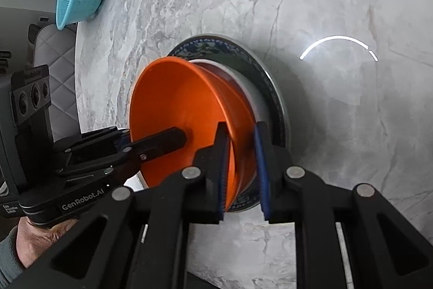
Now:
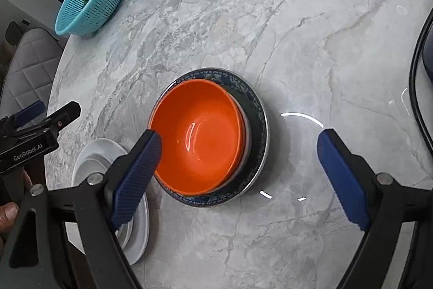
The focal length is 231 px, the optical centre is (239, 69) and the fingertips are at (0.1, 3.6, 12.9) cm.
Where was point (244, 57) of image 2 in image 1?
[249, 5]
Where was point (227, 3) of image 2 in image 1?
out of view
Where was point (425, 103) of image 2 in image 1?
out of view
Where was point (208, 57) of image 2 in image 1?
[206, 12]
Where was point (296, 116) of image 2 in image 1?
[330, 82]
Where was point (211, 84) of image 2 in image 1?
[182, 63]
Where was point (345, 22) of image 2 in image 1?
out of view
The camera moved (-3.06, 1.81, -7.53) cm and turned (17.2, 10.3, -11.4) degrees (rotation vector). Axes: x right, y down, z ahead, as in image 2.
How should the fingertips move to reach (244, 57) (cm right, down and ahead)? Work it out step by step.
Same point in image 1: (249, 5)
Lens distortion: small
Without the rotation = (249, 5) rotated by (-17.2, -10.3, 11.4) degrees = (213, 75)
Disparity in x = 213 - 244 = -31 px
Pixels from centre = 213 - 239 = -26 px
Depth = (focal length * move right - pixels from centre * move ahead) / disparity = (231 * (-3.06) - (-26) * (-7.53)) / (-31) = (-706.86 - 195.78) / (-31) = -902.64 / (-31) = 29.1 cm
Right of the camera = (x - centre x) * depth / focal length = (244 - 239) * 29.1 / 231 = 0.6 cm
Down from the camera = (y - centre y) * depth / focal length = (57 - 69) * 29.1 / 231 = -1.5 cm
From the fingertips = (right, down, depth) - fingertips = (0.6, -1.5, 29.1) - (0.1, 3.6, 12.9) = (0.5, -5.1, 16.2) cm
If I closed now, would that point be between the fingertips? no
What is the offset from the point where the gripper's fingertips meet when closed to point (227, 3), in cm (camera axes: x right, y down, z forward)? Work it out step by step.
Same point in image 1: out of view, so can't triangulate
Estimated depth ≈ 34.5 cm
Right of the camera = (x - centre x) * depth / focal length = (227 - 239) * 34.5 / 231 = -1.8 cm
Down from the camera = (y - centre y) * depth / focal length = (3 - 69) * 34.5 / 231 = -9.9 cm
From the fingertips = (right, down, depth) - fingertips = (-1.8, -9.9, 34.5) - (0.1, 3.6, 12.9) = (-1.9, -13.5, 21.6) cm
If I closed now, would that point be between the fingertips? no
